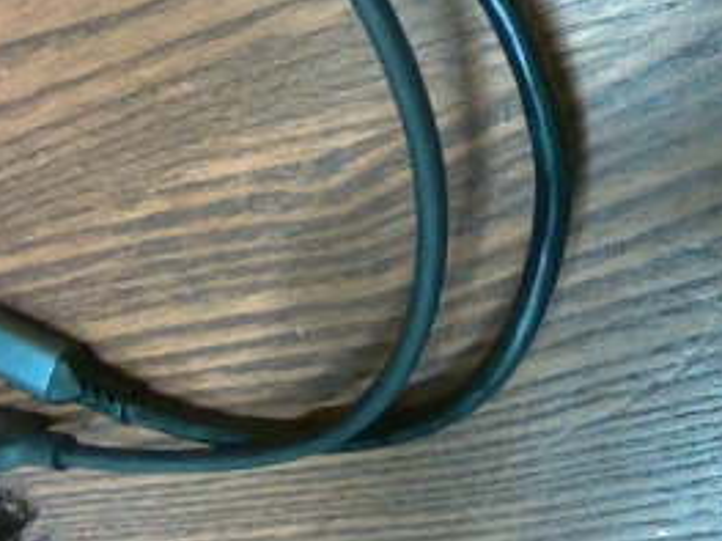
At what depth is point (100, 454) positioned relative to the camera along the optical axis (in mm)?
174

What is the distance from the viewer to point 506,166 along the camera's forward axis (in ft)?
0.39

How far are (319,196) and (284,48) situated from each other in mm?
22

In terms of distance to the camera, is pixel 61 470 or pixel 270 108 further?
pixel 61 470

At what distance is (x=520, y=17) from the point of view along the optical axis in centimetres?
10.7

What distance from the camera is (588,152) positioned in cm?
11.4

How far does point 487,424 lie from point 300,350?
0.03 m

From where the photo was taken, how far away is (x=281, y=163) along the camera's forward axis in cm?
13.6

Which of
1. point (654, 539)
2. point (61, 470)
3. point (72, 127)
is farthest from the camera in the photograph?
point (61, 470)

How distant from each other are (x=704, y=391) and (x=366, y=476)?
5.9 centimetres

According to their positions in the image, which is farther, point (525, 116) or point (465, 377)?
point (465, 377)

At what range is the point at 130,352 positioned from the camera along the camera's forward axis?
16.6 centimetres

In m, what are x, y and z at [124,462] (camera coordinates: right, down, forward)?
(-0.042, 0.035, 0.171)

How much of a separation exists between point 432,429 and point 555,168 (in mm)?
48

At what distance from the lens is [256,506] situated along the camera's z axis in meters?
0.17

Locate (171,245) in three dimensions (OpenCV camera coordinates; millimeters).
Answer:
(-31, -4, 152)

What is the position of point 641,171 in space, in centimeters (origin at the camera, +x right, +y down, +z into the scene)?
(3.6, -1.3, 11.1)

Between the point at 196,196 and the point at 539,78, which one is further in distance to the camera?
the point at 196,196

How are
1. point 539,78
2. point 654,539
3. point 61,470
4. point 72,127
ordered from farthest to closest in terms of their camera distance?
point 61,470 → point 72,127 → point 654,539 → point 539,78

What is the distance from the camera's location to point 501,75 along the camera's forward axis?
11.5 cm

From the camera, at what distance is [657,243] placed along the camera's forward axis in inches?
4.48
